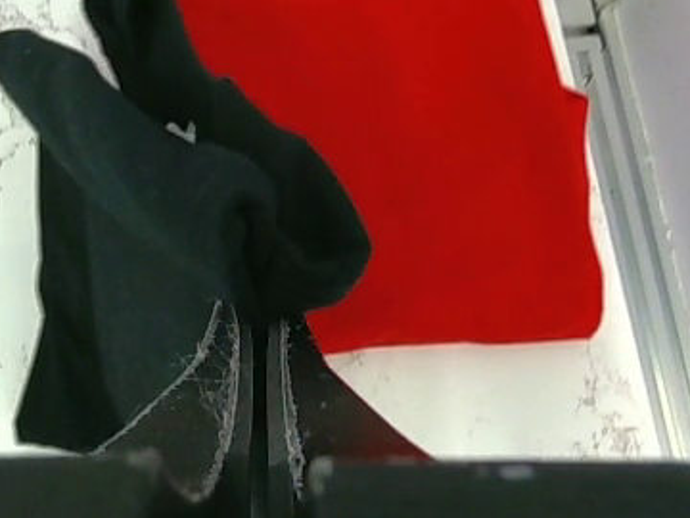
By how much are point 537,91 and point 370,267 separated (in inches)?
6.10

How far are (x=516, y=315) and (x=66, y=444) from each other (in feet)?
0.846

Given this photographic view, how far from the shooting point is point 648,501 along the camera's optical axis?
3.5 cm

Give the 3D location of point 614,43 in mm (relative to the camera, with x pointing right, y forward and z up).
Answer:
(190, 542, 153)

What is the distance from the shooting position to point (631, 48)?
0.540 m

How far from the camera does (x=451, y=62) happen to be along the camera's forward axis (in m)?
0.457

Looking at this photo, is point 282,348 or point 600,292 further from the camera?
point 600,292

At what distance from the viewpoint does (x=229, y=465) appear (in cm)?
7.4

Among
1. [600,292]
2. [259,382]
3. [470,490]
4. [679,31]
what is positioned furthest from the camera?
[679,31]

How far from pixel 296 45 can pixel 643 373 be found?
0.955 feet

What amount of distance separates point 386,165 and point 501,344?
0.122m

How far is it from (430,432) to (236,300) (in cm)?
32.2

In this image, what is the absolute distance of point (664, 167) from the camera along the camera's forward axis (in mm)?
528

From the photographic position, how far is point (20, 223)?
1.298ft

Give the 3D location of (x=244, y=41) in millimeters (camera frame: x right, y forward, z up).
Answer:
(-59, 426, 126)

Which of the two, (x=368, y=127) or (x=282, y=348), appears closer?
(x=282, y=348)

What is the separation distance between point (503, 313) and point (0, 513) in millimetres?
424

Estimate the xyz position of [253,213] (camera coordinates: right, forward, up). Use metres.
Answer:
(-0.018, 0.143, 0.009)

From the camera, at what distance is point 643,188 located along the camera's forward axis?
0.520 metres

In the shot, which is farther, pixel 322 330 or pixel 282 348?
pixel 322 330

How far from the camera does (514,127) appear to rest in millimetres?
458

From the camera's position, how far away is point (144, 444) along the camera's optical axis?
80 mm

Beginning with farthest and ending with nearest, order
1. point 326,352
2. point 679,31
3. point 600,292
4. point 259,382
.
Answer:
point 679,31
point 600,292
point 326,352
point 259,382
